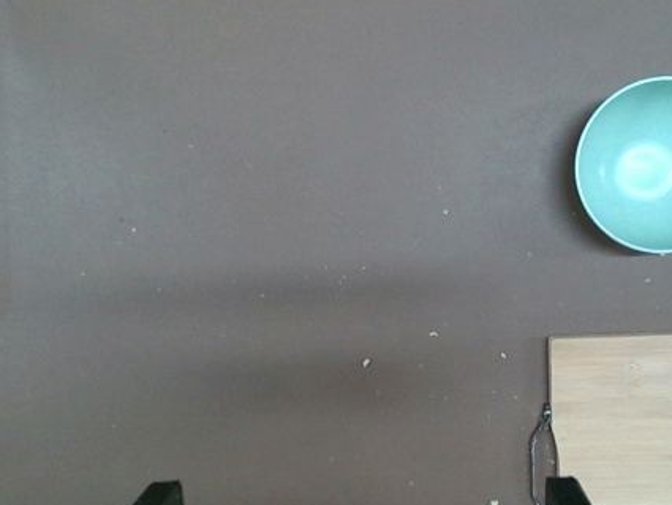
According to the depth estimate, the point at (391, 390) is 0.547 m from the camera.
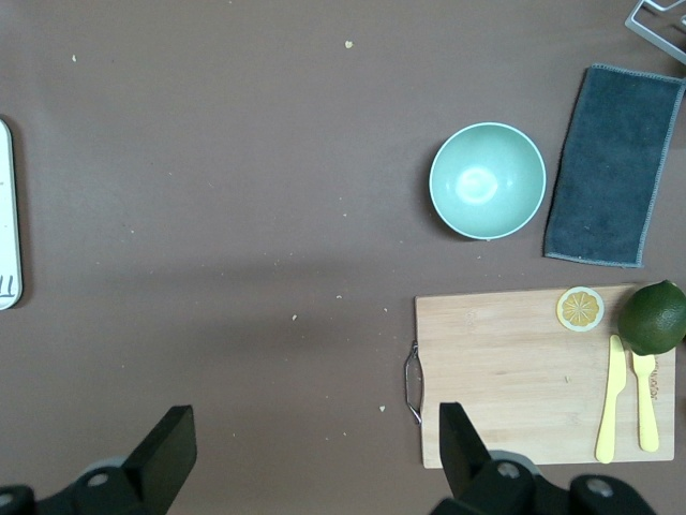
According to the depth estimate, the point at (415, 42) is 0.513 m from the camera.
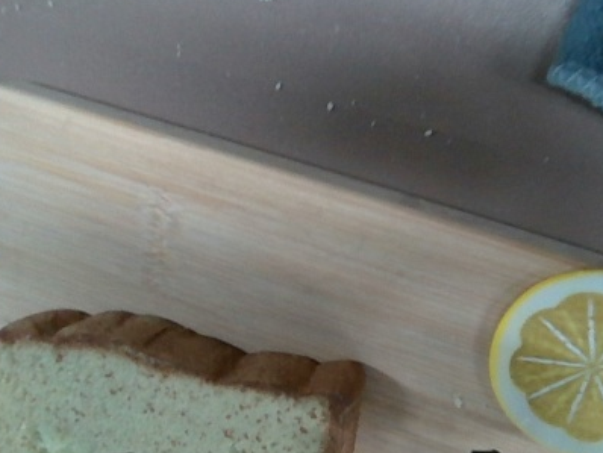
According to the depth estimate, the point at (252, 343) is 0.195 m from the camera.
